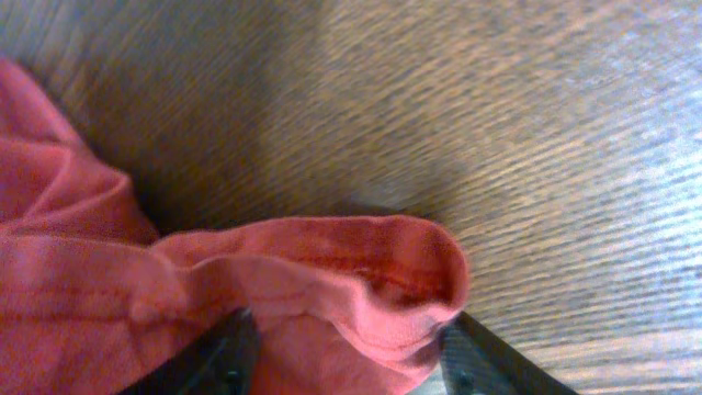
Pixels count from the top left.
The separation between the fingertips and the orange-red cloth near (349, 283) measures 0.6 in.
